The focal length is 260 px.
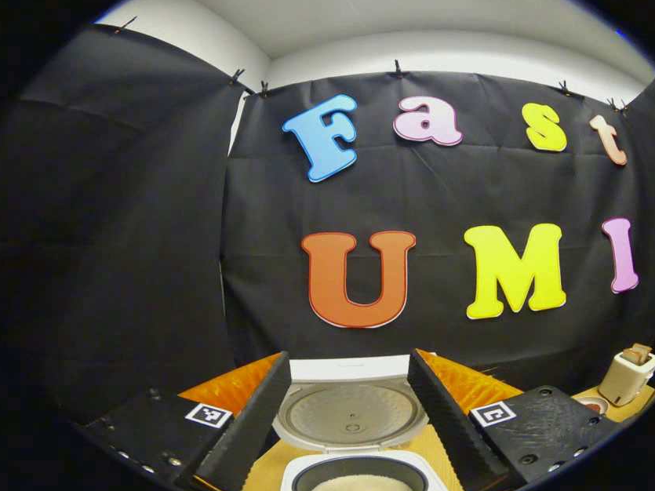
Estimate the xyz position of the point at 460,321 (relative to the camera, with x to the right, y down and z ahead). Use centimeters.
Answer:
(33.9, 22.9, 55.5)

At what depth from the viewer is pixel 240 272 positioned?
69.0 cm

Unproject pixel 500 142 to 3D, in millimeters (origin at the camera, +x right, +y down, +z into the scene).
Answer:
(518, -367, 574)

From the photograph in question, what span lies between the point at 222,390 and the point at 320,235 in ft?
2.00

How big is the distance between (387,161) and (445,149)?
0.596ft

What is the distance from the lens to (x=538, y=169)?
20.49 inches

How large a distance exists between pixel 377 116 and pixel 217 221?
0.61 metres

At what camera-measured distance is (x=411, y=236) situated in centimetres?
63.1

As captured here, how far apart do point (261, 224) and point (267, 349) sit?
41.0 cm

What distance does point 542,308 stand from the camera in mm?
476

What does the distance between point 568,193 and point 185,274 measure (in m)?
1.13

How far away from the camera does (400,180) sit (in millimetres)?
655

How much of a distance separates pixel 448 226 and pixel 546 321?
17.09 inches

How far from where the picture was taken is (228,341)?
0.66 metres

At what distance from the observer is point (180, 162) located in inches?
23.02

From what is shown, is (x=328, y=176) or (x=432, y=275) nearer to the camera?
(x=432, y=275)

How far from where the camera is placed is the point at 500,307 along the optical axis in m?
0.53

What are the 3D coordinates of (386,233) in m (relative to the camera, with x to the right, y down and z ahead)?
(0.155, -0.037, 0.649)

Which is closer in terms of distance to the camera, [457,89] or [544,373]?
[544,373]

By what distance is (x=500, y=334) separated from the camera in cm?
51.2
